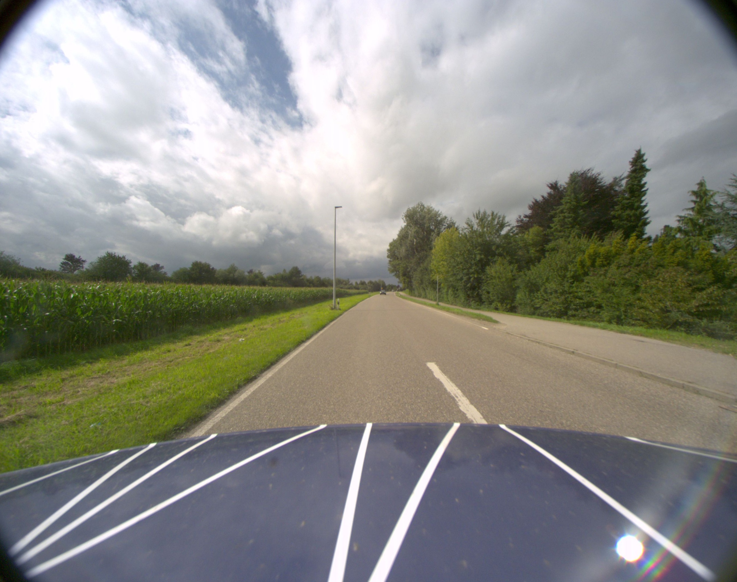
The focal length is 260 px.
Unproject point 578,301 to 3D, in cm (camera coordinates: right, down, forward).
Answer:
(1138, 39, 1411)

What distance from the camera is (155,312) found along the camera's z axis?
9.95 meters

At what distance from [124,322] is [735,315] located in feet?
77.3

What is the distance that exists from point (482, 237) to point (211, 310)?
2280 cm

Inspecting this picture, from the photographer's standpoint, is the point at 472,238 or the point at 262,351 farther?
the point at 472,238

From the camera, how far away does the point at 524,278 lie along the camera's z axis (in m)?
17.8

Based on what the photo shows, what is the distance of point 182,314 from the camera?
11256 mm

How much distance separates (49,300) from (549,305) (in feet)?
68.1

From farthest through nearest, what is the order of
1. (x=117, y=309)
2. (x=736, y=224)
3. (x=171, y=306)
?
1. (x=736, y=224)
2. (x=171, y=306)
3. (x=117, y=309)

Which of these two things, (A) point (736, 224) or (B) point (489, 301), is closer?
(A) point (736, 224)

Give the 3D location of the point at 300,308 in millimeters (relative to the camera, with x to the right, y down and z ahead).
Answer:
(-6872, 1417, 25545)

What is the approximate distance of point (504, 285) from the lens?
69.5ft

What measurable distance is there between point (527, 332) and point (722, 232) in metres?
16.7

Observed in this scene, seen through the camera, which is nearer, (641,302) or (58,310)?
(58,310)

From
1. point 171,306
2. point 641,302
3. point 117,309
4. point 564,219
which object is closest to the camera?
point 117,309

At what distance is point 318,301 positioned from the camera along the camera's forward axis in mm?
34081

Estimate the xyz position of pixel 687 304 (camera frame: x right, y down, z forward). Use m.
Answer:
(11.85, 0.40, 9.65)

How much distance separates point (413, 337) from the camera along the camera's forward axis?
8736 millimetres

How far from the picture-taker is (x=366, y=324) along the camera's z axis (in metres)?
12.7

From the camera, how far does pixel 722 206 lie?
1484 centimetres

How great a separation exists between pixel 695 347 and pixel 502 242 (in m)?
18.6

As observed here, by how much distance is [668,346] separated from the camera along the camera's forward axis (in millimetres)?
6642

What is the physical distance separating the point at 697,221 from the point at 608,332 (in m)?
18.3
